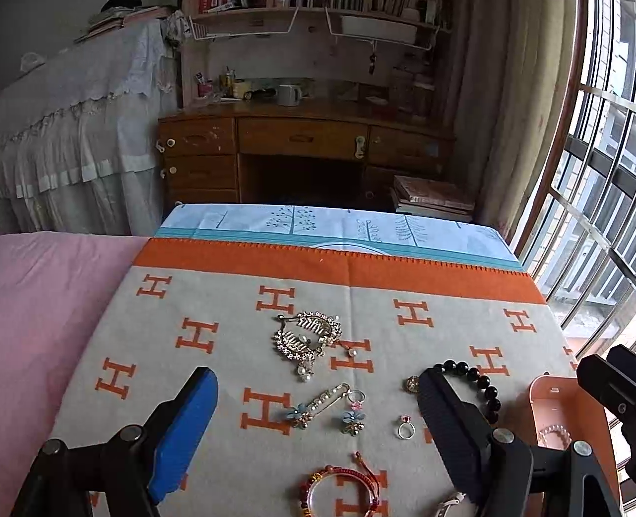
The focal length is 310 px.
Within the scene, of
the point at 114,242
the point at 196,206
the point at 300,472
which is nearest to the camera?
the point at 300,472

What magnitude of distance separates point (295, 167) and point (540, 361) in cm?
118.1

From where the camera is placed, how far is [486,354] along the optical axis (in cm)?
32.3

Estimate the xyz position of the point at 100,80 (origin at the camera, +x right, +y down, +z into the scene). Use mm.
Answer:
(-955, -842, 936)

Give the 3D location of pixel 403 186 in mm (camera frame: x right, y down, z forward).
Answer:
(277, -238, 953)

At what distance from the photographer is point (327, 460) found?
22.2 centimetres

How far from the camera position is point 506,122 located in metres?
0.687

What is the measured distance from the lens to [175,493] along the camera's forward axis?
18.0 centimetres

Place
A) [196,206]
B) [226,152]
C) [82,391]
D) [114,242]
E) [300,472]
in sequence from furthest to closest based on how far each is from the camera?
[226,152] → [114,242] → [196,206] → [82,391] → [300,472]

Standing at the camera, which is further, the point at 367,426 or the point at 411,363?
the point at 411,363

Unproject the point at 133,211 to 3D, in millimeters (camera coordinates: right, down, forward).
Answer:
(-821, -231, 1183)

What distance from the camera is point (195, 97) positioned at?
129.0 cm

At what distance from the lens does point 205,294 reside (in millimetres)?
375

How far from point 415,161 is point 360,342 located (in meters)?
0.975

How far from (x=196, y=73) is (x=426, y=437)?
1.636 m

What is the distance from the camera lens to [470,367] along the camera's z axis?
308 millimetres

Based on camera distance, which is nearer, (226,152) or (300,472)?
(300,472)

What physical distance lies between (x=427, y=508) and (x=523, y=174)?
0.783 meters

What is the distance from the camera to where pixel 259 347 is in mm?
318

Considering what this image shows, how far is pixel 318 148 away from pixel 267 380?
0.996 meters

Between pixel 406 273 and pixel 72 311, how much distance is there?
2.121ft

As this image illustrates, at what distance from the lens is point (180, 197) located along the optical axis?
4.102ft

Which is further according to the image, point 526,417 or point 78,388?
point 78,388
